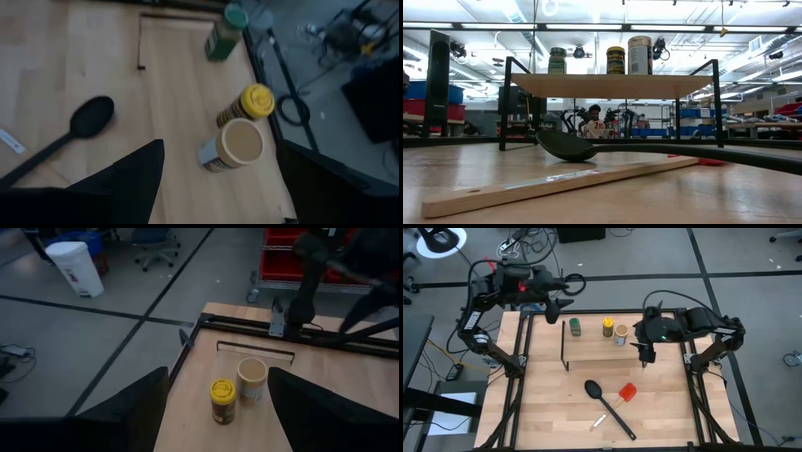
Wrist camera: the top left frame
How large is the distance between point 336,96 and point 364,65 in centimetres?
61.0

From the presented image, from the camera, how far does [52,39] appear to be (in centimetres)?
49.4

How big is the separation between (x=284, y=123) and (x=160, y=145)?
1618 millimetres

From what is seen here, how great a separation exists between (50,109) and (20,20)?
0.249 meters

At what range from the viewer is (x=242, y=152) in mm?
249

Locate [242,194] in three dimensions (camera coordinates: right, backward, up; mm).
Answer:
(69, -341, -139)

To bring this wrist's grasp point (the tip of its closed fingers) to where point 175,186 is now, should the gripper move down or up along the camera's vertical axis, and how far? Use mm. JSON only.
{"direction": "down", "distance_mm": 97}

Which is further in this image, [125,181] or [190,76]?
[190,76]

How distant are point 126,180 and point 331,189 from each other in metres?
0.068

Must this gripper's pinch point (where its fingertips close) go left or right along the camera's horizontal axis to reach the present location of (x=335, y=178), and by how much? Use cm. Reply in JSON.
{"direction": "right", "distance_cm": 3.3}

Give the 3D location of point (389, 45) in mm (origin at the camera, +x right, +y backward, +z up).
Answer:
(2134, -2297, 766)

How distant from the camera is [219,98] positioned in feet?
1.307

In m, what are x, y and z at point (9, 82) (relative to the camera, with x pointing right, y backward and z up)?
(-0.409, -0.431, 0.065)

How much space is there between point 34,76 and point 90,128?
0.595 ft

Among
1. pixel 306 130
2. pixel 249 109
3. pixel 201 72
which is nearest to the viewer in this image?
pixel 249 109

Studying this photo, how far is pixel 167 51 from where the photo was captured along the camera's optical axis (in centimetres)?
40.2

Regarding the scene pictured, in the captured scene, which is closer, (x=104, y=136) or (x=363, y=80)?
(x=104, y=136)

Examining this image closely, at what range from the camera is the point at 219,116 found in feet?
1.215

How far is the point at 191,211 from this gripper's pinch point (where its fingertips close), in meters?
0.240

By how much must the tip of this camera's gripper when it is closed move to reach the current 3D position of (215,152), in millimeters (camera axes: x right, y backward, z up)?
(8, -152, -32)

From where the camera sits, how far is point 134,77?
1.715ft

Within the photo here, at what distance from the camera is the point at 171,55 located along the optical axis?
40.2 cm

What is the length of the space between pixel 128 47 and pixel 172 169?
1.255 ft

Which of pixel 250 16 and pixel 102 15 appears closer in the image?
pixel 102 15

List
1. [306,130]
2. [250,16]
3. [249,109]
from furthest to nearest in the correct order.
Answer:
[250,16] → [306,130] → [249,109]

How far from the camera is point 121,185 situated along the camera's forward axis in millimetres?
61

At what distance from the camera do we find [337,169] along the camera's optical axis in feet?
0.232
